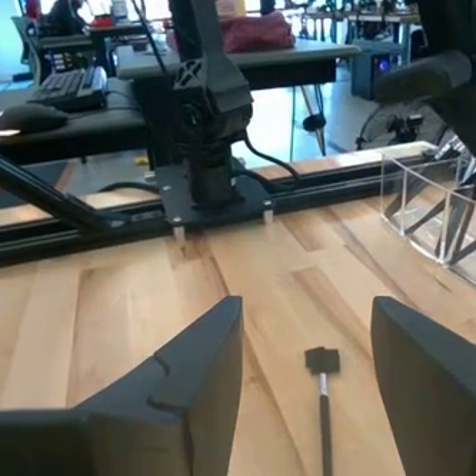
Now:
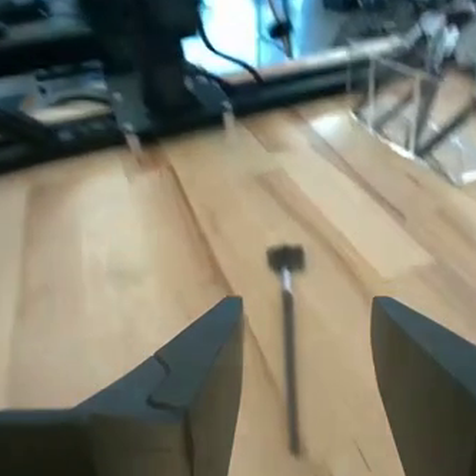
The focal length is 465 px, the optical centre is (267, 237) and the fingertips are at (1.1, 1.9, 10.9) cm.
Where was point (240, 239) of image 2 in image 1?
[278, 336]
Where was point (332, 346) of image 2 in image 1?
[368, 453]
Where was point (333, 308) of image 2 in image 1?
[368, 415]
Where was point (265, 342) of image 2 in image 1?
[302, 446]
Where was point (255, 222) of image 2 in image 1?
[292, 320]
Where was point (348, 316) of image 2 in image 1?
[382, 425]
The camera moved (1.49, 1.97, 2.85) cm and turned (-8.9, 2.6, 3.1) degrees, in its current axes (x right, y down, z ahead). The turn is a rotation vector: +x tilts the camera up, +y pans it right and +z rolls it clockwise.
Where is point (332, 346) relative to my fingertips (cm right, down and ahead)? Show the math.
Match in image 1: (368, 453)
Lens distortion: small, but the point shifts too little to triangulate reliably
Depth ~ 26.2 cm
Right of the camera = (x - centre x) * depth / focal length = (332 - 267) * 26.2 / 465 = 3.7 cm
Down from the camera = (y - centre y) * depth / focal length = (346 - 237) * 26.2 / 465 = 6.1 cm
Offset = (right, down, depth) - fingertips = (3.7, 6.1, 26.2) - (1.1, 1.9, 10.9) = (2.6, 4.2, 15.3) cm
Is that point where the fingertips would close? no
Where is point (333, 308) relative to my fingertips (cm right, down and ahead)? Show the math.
Match in image 1: (368, 415)
Lens distortion: small, but the point shifts too little to triangulate reliably
Depth ~ 28.5 cm
Right of the camera = (x - centre x) * depth / focal length = (333 - 267) * 28.5 / 465 = 4.0 cm
Down from the camera = (y - centre y) * depth / focal length = (308 - 237) * 28.5 / 465 = 4.4 cm
Offset = (right, down, depth) - fingertips = (4.0, 4.4, 28.5) - (1.1, 1.9, 10.9) = (2.9, 2.5, 17.6) cm
Is that point where the fingertips would close? no
